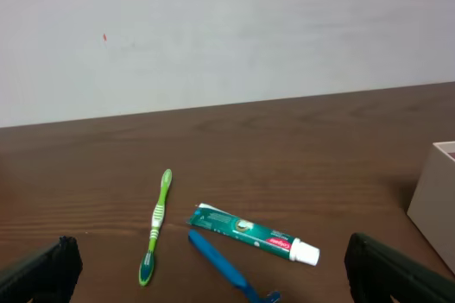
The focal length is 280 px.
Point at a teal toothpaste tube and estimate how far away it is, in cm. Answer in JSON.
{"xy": [210, 218], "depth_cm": 31.5}
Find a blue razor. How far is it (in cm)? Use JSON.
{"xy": [206, 249], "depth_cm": 27.9}
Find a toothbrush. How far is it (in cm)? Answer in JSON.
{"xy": [147, 264], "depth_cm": 27.5}
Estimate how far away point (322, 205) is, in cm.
32.8
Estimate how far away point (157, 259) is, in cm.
29.1
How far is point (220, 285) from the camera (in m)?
0.259
